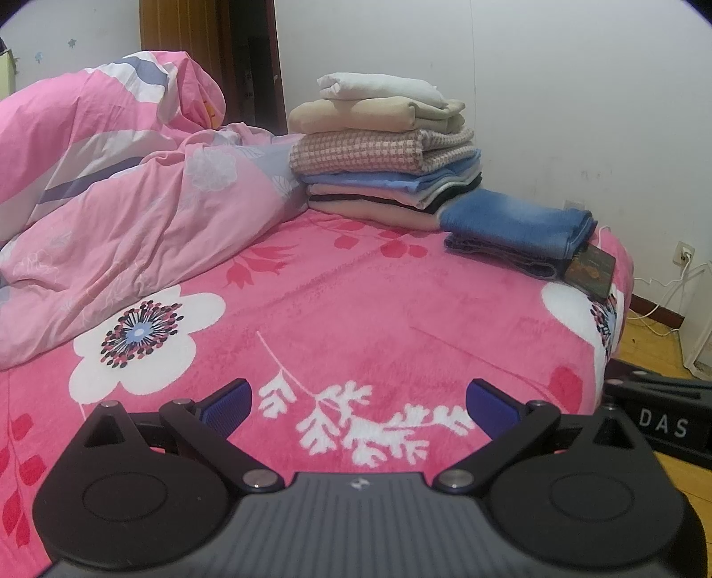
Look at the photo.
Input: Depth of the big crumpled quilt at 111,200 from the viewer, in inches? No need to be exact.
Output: 17 inches
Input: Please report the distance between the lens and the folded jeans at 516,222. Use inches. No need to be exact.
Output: 16 inches
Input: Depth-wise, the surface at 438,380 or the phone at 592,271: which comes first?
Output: the surface at 438,380
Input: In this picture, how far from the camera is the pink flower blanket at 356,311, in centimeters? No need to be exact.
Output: 37 centimeters
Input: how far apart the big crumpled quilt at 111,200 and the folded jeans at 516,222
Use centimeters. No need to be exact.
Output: 64 centimeters
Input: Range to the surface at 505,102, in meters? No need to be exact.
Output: 1.03 meters
